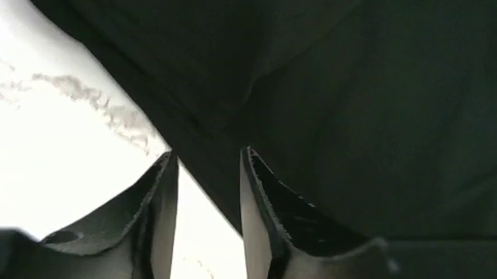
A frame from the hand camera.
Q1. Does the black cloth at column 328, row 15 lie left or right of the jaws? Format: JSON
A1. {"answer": "right"}

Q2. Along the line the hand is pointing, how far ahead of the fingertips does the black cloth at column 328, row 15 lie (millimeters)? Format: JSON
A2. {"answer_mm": 85}

